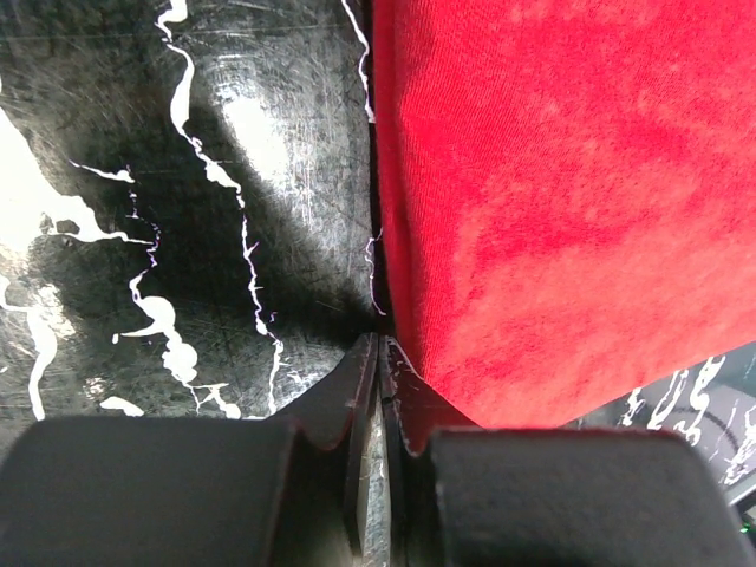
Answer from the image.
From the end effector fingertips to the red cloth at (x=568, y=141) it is 83 millimetres.
